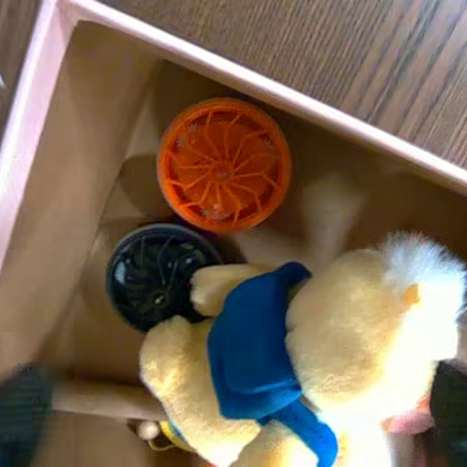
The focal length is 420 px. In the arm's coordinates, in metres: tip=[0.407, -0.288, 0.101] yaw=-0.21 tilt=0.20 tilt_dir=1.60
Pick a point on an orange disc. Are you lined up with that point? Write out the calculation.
Orange disc: at (223, 164)
Going straight down, the gripper lands at: (246, 300)
Offset right in the image: about -0.011 m
Offset up in the image: about 0.041 m
Image right, in the arm's axes = (cos(yaw), sin(yaw)) = (cos(-0.21), sin(-0.21)) = (0.978, -0.208)
Image up, in the arm's axes = (-sin(yaw), cos(yaw)) = (0.208, 0.978)
Move = offset right * image right + offset up * image up = -0.011 * (0.978, -0.208) + 0.041 * (0.208, 0.978) = (-0.002, 0.042) m
Target = tip + move = (0.407, -0.288) + (-0.002, 0.042) = (0.405, -0.246) m
Length of the move = sqrt((-0.002)^2 + 0.042^2) = 0.042 m
Lined up (within 0.02 m)? 0.042 >= 0.02, so no
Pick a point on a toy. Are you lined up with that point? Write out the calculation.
Toy: at (279, 380)
Going straight down, the gripper lands at: (246, 300)
Offset right in the image: about 0.011 m
Offset up in the image: about -0.017 m
Image right, in the arm's axes = (cos(yaw), sin(yaw)) = (cos(-0.21), sin(-0.21)) = (0.978, -0.208)
Image up, in the arm's axes = (-sin(yaw), cos(yaw)) = (0.208, 0.978)
Move = offset right * image right + offset up * image up = 0.011 * (0.978, -0.208) + (-0.017) * (0.208, 0.978) = (0.007, -0.019) m
Target = tip + move = (0.407, -0.288) + (0.007, -0.019) = (0.414, -0.307) m
Length of the move = sqrt(0.007^2 + (-0.019)^2) = 0.02025 m
Lined up (within 0.02 m)? 0.02025 >= 0.02, so no
